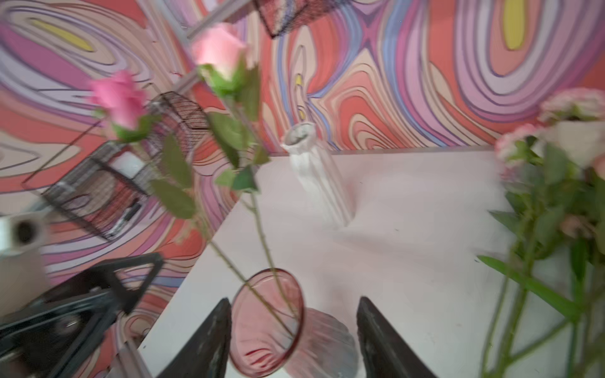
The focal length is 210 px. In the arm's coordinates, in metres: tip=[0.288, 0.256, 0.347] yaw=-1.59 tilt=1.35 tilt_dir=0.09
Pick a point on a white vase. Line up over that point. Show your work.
White vase: at (314, 166)
Going straight down, the gripper lands: below the image
Gap right in the image ≈ -0.014 m
Gap up in the image ≈ 0.282 m
Image right, in the arm's axes = (cos(yaw), sin(yaw)) = (cos(-1.59), sin(-1.59)) = (-0.019, -1.000)
Image up, in the arm's axes = (-sin(yaw), cos(yaw)) = (1.000, -0.019)
Move = gap right × image right + gap up × image up = -0.014 × (-0.019, -1.000) + 0.282 × (1.000, -0.019) = (0.282, 0.009) m
Target = tip + move = (0.288, 0.256) + (0.282, 0.009) = (0.570, 0.265) m
Length of the move = √(0.282² + 0.009²) = 0.282 m
Lined up before the move (within 0.02 m)? 0.282 ≥ 0.02, so no
